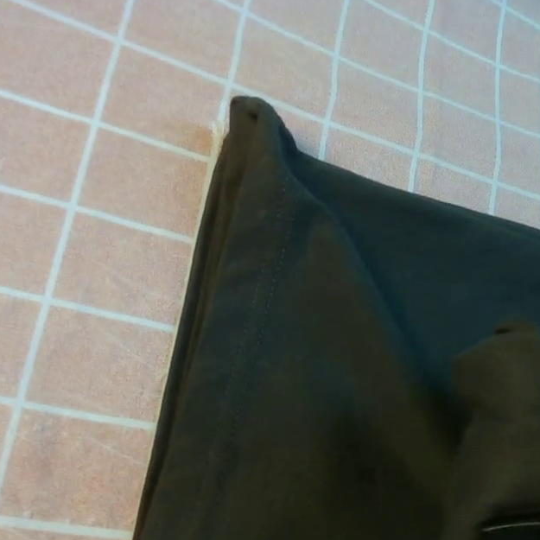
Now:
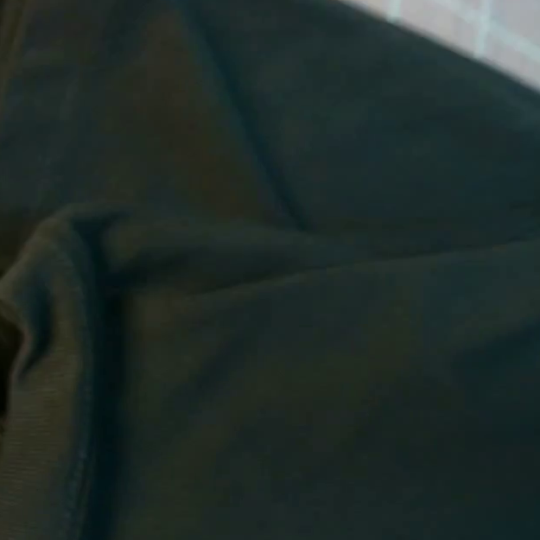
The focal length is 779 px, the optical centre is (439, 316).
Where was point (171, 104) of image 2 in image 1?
[325, 296]
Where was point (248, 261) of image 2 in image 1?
[386, 413]
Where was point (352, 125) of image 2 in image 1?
[462, 300]
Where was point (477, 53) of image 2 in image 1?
out of view
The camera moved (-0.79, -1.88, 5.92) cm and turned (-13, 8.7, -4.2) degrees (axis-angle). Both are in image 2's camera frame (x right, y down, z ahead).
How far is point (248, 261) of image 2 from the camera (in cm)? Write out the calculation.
Same point in image 1: (386, 413)
Lens distortion: small
Without the rotation = (386, 413) rotated by (13, -8.7, 4.2) degrees = (264, 227)
Disparity in y = 227 - 261 = -34 px
Pixels from centre = 227 - 316 = -89 px
Depth = (focal length × move down - pixels from centre × move ahead) / disparity = (779 × (-1.88) - (-89) × 5.92) / (-34) = (-1464.52 - (-526.88)) / (-34) = -937.64 / (-34) = 27.6 cm
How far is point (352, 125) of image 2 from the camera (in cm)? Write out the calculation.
Same point in image 1: (462, 300)
Lens distortion: small
Without the rotation = (462, 300) rotated by (13, -8.7, 4.2) degrees = (350, 116)
Disparity in y = 116 - 125 = -9 px, too small to triangulate
Depth ≈ 31.5 cm
